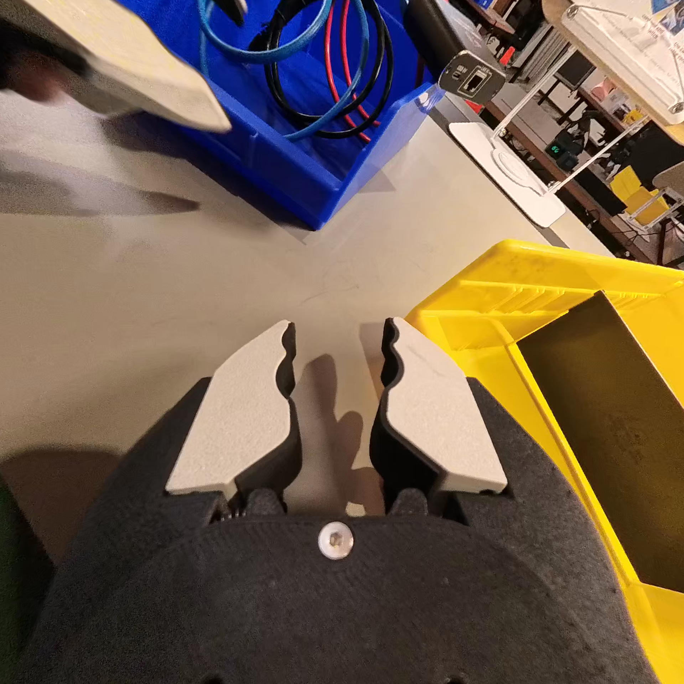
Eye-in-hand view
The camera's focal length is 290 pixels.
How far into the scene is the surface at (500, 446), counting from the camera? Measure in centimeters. ~7.0 centimeters.
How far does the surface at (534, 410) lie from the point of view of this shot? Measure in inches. ~9.4 inches.
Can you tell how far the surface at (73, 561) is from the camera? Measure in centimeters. ~5.1 centimeters.
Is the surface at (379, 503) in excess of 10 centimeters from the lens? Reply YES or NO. YES.
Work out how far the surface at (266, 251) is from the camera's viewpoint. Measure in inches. ~8.0 inches.
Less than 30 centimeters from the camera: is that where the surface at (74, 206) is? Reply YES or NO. YES.
